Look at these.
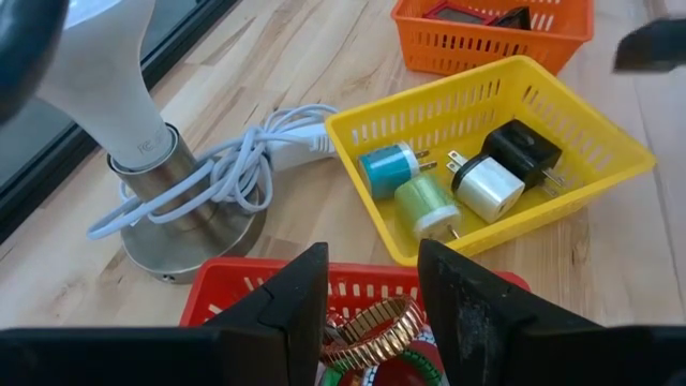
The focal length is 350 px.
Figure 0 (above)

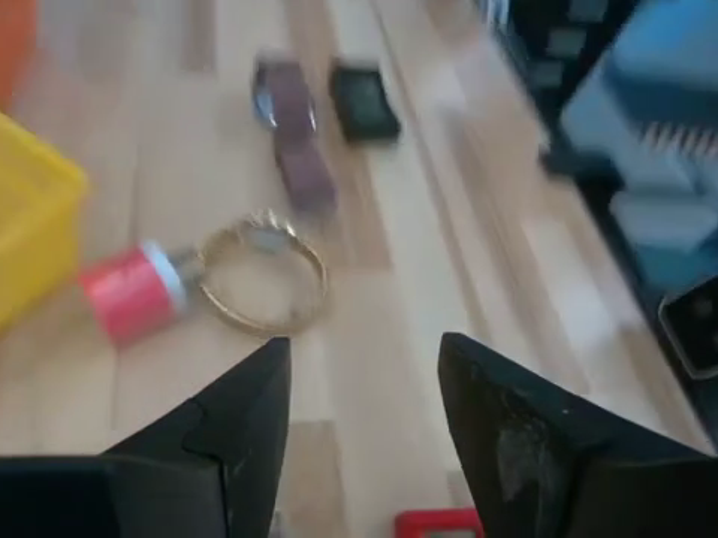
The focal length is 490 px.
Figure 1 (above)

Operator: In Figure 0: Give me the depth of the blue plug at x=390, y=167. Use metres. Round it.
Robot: roughly 0.23 m
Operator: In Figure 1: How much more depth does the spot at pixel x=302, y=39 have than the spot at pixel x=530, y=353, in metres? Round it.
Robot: roughly 0.11 m
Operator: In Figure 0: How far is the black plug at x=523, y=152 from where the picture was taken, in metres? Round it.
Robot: roughly 0.23 m
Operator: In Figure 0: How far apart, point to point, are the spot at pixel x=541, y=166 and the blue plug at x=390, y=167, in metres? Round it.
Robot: roughly 0.10 m
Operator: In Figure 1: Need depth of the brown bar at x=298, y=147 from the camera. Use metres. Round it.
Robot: roughly 0.27 m
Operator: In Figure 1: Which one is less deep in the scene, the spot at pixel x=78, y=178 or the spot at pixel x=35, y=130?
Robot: the spot at pixel x=78, y=178
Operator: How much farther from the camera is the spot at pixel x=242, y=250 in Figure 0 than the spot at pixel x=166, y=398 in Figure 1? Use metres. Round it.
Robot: 0.04 m
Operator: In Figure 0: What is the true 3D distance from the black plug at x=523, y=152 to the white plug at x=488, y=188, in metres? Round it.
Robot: roughly 0.04 m
